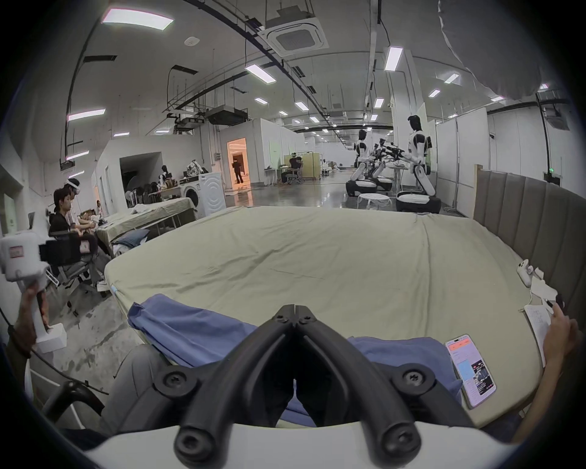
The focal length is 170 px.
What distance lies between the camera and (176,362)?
20.8 cm

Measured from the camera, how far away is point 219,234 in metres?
0.817

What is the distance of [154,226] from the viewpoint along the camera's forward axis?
1547mm

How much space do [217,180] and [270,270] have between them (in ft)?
9.544

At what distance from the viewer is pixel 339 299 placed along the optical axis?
1.207 ft

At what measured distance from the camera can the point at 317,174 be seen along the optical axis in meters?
7.521

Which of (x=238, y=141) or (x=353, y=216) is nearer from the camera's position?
(x=353, y=216)

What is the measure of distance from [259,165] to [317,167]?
258.7 centimetres

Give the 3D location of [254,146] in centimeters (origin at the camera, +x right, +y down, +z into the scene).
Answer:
(-171.7, -394.0, 700.1)

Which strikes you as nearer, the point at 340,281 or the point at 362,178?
the point at 340,281

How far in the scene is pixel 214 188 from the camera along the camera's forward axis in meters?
2.814

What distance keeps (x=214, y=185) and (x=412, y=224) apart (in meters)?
2.989

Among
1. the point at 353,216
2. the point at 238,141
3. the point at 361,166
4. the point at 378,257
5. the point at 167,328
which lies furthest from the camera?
the point at 238,141

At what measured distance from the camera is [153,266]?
1.792ft

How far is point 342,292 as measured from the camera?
389 mm

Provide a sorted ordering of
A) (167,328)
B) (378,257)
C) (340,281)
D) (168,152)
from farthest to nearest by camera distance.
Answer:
(168,152) → (378,257) → (340,281) → (167,328)

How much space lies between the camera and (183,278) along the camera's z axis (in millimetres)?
471

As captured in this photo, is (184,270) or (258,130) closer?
(184,270)

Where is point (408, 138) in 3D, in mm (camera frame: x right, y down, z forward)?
(3824, -3195, 4336)

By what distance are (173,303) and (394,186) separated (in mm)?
5381

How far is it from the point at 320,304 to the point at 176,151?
8343mm

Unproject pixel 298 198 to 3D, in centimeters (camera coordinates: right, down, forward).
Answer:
(15.5, -92.5, 438.0)

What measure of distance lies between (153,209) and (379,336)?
2108 millimetres
